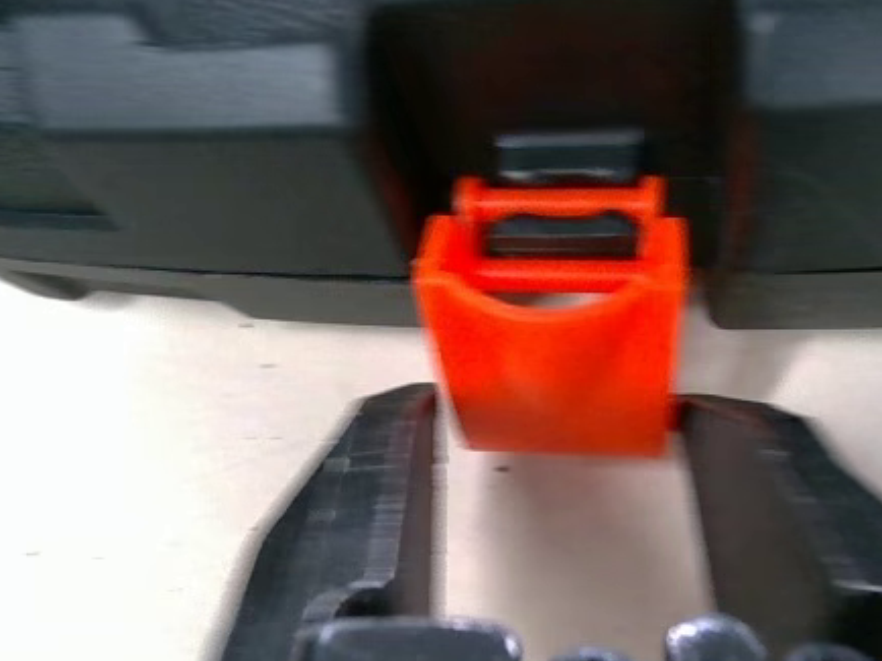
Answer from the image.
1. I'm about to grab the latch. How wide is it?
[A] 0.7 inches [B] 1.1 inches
[B]
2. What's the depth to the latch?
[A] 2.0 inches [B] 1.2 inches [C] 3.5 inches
[C]
